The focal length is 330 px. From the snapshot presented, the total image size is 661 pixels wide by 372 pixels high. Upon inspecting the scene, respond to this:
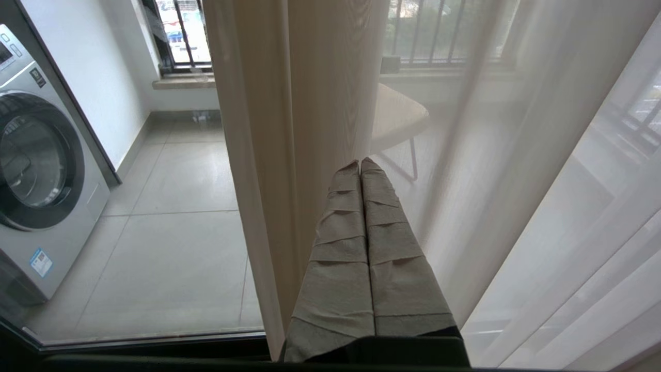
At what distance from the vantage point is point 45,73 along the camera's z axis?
122.7cm

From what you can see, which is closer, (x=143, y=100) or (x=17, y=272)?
(x=17, y=272)

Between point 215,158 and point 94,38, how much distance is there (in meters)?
0.789

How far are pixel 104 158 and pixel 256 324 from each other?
1.098 metres

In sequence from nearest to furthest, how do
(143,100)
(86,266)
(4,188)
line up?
1. (4,188)
2. (86,266)
3. (143,100)

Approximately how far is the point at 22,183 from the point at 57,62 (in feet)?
1.727

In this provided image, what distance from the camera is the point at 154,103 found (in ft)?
6.809

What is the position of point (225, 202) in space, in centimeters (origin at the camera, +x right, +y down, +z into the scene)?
(-53.1, 7.7, 163.5)

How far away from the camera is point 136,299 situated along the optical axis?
4.137 ft

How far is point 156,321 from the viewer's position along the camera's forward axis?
47.25 inches

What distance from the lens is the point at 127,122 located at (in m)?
1.823

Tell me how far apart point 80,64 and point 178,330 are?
1.229 m

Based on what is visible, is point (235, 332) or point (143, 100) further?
point (143, 100)

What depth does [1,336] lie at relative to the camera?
923 millimetres

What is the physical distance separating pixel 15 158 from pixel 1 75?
26.4 centimetres

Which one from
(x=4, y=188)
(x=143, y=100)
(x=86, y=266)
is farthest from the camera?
(x=143, y=100)

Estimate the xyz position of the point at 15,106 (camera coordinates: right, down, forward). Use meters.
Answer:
(-1.030, -0.259, 1.065)

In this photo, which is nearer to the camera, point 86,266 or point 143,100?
point 86,266

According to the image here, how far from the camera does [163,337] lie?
1138 mm

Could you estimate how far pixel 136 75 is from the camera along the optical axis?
1.928m

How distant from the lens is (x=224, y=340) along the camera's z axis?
3.688ft

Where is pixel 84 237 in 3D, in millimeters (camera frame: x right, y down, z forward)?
(-1059, 216, 1398)

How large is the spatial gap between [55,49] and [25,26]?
130 millimetres
